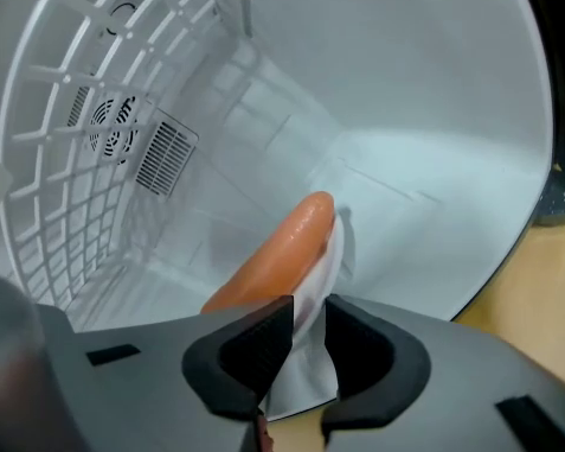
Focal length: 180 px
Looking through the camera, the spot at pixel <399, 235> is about 9.0 centimeters away.
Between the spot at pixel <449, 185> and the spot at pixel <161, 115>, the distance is 27.6 centimeters.
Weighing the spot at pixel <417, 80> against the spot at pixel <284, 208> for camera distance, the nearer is the spot at pixel <417, 80>.
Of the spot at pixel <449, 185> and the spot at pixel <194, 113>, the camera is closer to the spot at pixel <449, 185>.
